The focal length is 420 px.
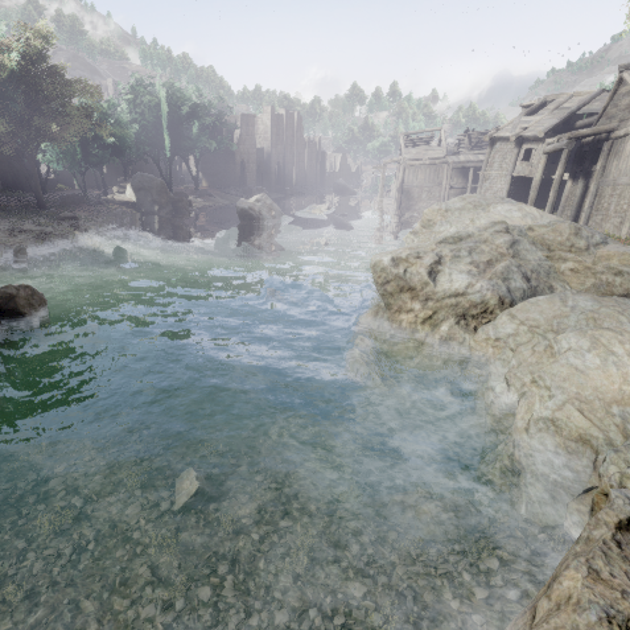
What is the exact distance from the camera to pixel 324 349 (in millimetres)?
14117

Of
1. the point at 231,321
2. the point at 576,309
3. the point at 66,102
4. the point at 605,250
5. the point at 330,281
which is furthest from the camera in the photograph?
the point at 66,102

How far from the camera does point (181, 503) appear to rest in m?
6.52

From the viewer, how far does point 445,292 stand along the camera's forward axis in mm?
11444

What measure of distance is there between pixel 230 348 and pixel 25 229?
720 inches

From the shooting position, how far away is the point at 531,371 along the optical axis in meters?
8.72

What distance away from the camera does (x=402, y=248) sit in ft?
44.1

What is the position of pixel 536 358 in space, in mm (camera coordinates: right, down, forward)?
(4575, 933, 9143)

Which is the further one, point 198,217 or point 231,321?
point 198,217

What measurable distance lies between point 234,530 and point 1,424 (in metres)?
6.11

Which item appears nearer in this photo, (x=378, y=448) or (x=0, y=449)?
(x=0, y=449)

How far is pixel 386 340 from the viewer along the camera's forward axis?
12.3 m

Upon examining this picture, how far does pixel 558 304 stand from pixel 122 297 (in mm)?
15543

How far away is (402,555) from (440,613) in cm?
94

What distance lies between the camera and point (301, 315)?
1719 cm

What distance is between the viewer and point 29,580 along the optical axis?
5109 millimetres

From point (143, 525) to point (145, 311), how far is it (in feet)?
36.9

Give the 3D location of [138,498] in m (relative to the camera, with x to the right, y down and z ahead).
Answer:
(-2.91, 3.02, 6.58)

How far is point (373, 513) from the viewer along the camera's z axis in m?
6.98

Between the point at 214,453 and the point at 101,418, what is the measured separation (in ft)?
9.66

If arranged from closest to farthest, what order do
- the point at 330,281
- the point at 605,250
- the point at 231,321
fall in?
the point at 605,250 → the point at 231,321 → the point at 330,281

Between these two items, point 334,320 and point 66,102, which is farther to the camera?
point 66,102

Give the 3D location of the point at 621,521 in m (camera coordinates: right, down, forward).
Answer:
(2.98, 2.03, 4.28)
